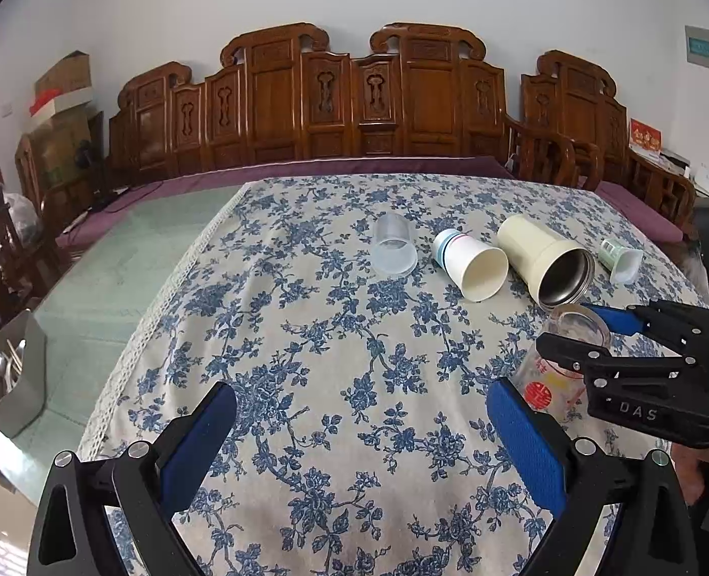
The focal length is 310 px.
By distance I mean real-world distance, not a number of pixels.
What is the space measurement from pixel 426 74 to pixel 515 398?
1443mm

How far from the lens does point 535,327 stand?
0.315m

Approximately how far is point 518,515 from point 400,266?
31.0 cm

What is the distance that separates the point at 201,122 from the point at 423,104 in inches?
41.50

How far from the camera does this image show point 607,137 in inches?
42.65

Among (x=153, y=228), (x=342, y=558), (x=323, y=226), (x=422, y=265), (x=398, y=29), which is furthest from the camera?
(x=398, y=29)

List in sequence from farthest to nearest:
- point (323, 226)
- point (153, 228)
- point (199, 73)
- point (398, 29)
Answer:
1. point (199, 73)
2. point (398, 29)
3. point (153, 228)
4. point (323, 226)

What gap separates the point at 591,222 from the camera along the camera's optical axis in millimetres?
536

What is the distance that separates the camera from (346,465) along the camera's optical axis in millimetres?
213

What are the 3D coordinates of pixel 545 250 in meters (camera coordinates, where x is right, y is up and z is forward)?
(0.215, 0.044, 0.304)

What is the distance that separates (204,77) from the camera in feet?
3.817

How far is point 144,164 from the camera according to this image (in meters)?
1.326

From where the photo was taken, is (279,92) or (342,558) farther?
(279,92)

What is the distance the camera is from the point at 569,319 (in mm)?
183

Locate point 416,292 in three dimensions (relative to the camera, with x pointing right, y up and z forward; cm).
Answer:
(7.5, -0.5, 37.3)

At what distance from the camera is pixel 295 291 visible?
1.253 ft

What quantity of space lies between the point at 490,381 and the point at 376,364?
0.370ft

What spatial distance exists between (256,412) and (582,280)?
40.0 centimetres

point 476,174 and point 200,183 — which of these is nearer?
point 476,174

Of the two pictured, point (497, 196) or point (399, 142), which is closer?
point (497, 196)

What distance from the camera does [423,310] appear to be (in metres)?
0.347

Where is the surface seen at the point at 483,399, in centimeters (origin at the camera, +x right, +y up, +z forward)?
(11.6, -10.1, 25.1)

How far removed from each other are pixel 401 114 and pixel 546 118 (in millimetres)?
723
